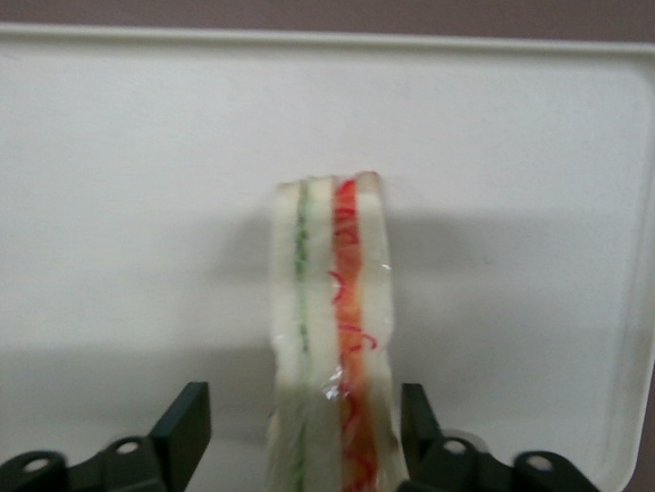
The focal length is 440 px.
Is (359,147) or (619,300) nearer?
(359,147)

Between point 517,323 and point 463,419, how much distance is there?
0.209ft

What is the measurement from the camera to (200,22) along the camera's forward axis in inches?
7.97

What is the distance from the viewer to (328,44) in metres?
0.206

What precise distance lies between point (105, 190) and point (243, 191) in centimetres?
6.5

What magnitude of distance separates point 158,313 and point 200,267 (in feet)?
0.106

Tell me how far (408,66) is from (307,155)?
64 millimetres

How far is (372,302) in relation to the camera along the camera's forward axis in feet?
0.564

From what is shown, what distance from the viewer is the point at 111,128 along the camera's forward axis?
0.207 metres

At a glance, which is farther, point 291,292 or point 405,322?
point 405,322

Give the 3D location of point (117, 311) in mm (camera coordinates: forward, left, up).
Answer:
(224, 106, -33)

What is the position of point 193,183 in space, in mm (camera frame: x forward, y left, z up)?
(214, 64, 30)

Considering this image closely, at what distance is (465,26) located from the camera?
8.24 inches

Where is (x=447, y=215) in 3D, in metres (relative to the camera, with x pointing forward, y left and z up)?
(0.225, -0.062, 0.016)

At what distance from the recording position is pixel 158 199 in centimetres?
21.5

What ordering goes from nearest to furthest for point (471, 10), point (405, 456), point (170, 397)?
point (405, 456), point (471, 10), point (170, 397)

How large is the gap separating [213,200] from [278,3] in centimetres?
9.5

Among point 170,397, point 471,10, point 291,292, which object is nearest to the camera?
point 291,292

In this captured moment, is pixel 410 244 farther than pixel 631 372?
No

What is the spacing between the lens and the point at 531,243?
0.231m

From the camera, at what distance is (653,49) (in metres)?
0.214

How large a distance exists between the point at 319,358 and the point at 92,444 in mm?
158

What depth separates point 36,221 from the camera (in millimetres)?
213
